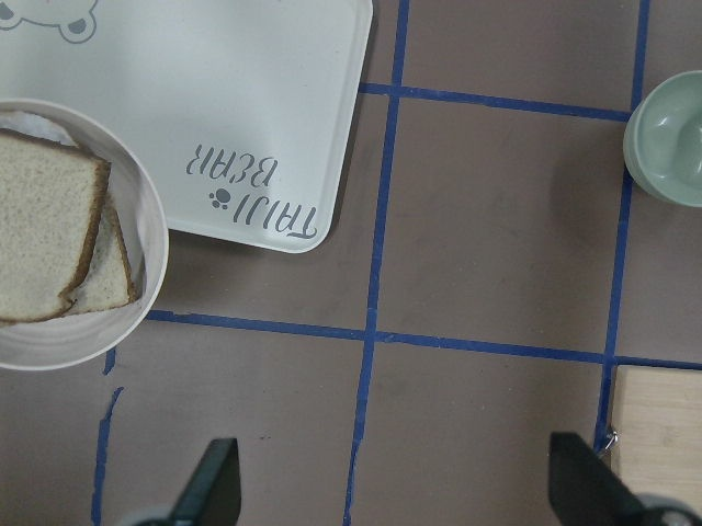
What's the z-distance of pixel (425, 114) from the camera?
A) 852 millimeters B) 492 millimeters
B
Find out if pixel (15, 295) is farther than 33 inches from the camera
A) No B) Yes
A
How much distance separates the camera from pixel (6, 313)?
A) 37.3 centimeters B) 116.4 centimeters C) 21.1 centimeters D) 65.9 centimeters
A
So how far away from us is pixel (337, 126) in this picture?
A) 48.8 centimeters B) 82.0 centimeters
A
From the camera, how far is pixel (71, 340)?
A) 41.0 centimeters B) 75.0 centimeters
A
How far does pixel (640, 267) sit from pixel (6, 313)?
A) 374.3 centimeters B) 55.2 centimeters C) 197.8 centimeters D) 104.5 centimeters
B
